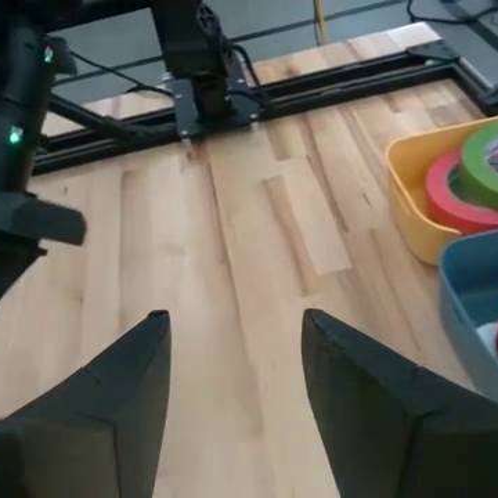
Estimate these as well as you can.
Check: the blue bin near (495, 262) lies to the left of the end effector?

nope

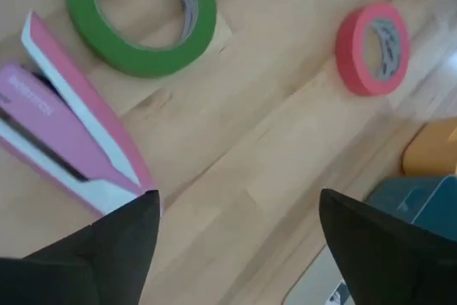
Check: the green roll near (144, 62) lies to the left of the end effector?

yep

